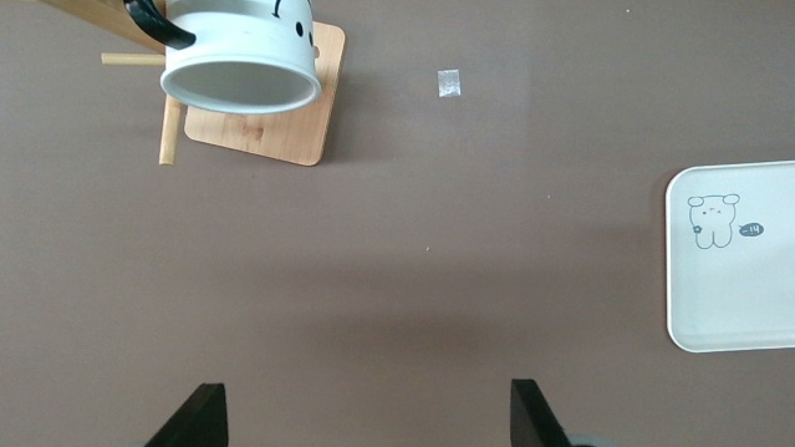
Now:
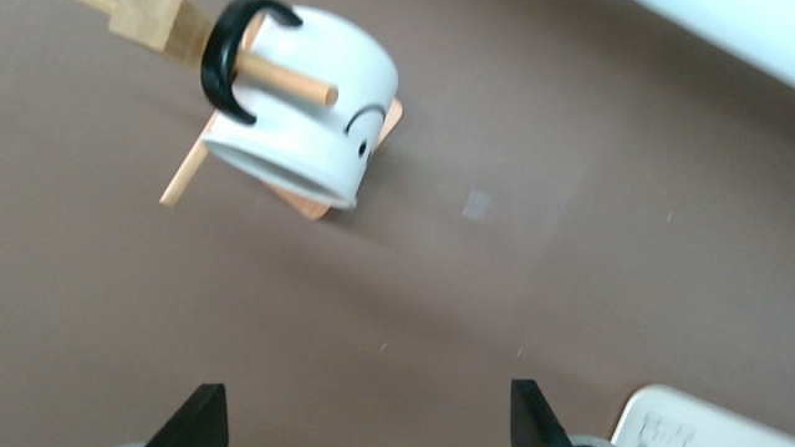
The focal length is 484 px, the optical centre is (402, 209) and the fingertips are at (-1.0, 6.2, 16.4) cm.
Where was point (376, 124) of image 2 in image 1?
[303, 6]
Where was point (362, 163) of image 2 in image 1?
[306, 44]
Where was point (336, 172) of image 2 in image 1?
[283, 53]
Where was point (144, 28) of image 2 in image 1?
out of view
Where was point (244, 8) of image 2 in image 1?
out of view
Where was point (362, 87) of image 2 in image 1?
out of view
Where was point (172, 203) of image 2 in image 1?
[170, 162]
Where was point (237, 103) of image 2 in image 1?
[175, 27]
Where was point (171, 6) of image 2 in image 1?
out of view
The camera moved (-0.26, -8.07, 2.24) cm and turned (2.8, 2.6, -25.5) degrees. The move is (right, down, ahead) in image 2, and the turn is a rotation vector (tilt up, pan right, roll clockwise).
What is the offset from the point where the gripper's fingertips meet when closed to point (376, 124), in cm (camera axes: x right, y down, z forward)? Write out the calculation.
In image 1: (303, 6)
Lens distortion: small
With the camera's turn undone = (303, 6) rotated by (-2.8, -2.6, 25.5) degrees = (374, 4)
Parallax in y = 4 - 124 = -120 px
Pixels from centre = 4 - 209 = -205 px
Depth = (focal length × move down - pixels from centre × move ahead) / parallax = (484 × (-8.07) - (-205) × 2.24) / (-120) = (-3905.88 - (-459.2)) / (-120) = -3446.68 / (-120) = 28.7 cm
Right of the camera = (x - centre x) × depth / focal length = (376 - 402) × 28.7 / 484 = -1.5 cm
Down from the camera = (y - centre y) × depth / focal length = (124 - 209) × 28.7 / 484 = -5.0 cm
From the fingertips = (right, down, depth) - fingertips = (-1.5, -5.0, 28.7) - (-1.0, 6.2, 16.4) = (-0.5, -11.2, 12.3) cm
Between the fingers? no
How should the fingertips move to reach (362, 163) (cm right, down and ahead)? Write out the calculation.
In image 1: (306, 44)
Lens distortion: small
With the camera's turn undone = (306, 44) rotated by (-2.8, -2.6, 25.5) degrees = (360, 39)
Parallax in y = 39 - 163 = -124 px
Pixels from centre = 39 - 209 = -170 px
Depth = (focal length × move down - pixels from centre × move ahead) / parallax = (484 × (-8.07) - (-170) × 2.24) / (-124) = (-3905.88 - (-380.8)) / (-124) = -3525.08 / (-124) = 28.4 cm
Right of the camera = (x - centre x) × depth / focal length = (362 - 402) × 28.4 / 484 = -2.3 cm
Down from the camera = (y - centre y) × depth / focal length = (163 - 209) × 28.4 / 484 = -2.7 cm
From the fingertips = (right, down, depth) - fingertips = (-2.3, -2.7, 28.4) - (-1.0, 6.2, 16.4) = (-1.3, -8.9, 12.0) cm
Between the fingers? no
